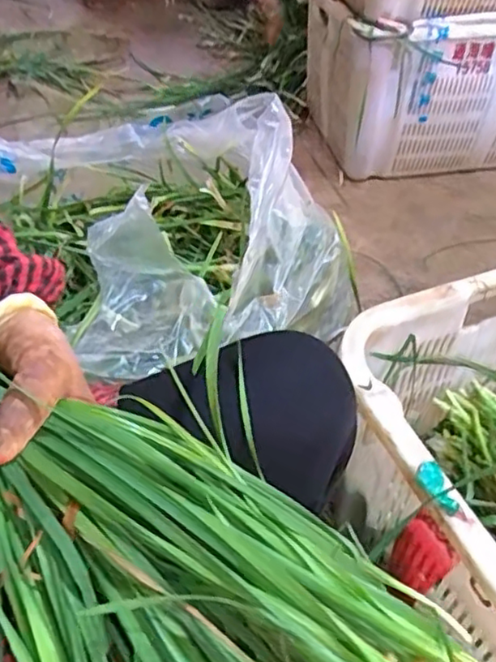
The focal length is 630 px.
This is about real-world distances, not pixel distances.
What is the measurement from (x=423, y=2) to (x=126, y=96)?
915mm

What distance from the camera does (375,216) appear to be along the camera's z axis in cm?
145.3

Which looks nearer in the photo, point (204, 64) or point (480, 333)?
point (480, 333)

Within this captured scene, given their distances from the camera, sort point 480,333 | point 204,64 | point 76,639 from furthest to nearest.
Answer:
point 204,64 → point 480,333 → point 76,639

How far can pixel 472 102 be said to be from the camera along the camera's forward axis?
1.439 meters

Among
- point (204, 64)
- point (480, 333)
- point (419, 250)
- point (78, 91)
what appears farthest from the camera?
point (204, 64)

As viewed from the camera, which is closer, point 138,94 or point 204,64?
point 138,94

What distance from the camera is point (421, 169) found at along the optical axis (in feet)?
5.045

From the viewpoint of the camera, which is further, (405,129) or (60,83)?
(60,83)

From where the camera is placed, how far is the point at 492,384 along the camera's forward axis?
83.5cm

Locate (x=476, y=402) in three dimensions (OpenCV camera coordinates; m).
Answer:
(0.279, 0.087, 0.773)

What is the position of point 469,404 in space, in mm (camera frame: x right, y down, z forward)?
(264, 87, 750)

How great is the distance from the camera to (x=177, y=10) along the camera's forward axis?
2390 millimetres

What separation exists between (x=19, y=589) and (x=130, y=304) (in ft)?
1.266

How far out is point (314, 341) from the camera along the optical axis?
513 mm

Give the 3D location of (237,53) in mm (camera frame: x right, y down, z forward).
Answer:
(-35, -936, 2088)

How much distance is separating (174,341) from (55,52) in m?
1.839

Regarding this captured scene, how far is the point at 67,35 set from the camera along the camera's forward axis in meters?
2.163

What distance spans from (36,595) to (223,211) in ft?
1.917

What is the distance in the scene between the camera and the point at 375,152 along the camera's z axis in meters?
1.480

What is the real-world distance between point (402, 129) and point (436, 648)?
1.301 meters

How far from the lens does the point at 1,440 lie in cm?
32.9

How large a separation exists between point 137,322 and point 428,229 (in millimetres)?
927
